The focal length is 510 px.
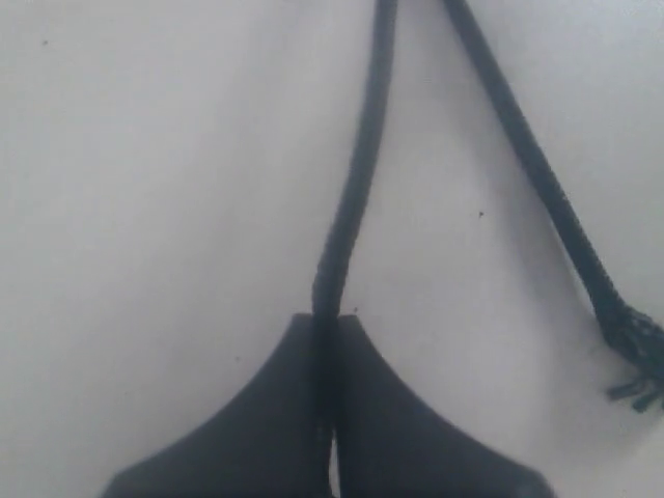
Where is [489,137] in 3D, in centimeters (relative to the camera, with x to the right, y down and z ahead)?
(5.1, -2.9, 16.6)

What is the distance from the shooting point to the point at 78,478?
4.90 inches

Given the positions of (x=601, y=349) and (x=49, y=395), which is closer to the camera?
(x=49, y=395)

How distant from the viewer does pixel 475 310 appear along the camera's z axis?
0.15 metres

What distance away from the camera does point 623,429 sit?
0.505ft

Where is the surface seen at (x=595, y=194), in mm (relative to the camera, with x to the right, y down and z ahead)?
(86, -10, 168)

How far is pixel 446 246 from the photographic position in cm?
15.6

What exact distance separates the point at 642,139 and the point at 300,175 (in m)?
0.12

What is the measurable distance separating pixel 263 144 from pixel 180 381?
0.227 ft

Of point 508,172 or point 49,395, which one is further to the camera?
point 508,172

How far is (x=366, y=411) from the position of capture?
0.07m

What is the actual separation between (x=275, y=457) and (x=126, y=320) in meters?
0.09

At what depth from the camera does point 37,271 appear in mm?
133

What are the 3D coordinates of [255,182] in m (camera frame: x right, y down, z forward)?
(-0.022, -0.013, 0.148)

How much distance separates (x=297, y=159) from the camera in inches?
5.98

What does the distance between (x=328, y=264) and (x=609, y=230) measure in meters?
0.09

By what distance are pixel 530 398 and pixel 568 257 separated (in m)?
0.04

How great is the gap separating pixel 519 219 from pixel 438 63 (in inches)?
2.23

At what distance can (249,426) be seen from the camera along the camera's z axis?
0.07 meters

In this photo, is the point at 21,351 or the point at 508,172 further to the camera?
the point at 508,172

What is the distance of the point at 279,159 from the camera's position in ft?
0.49
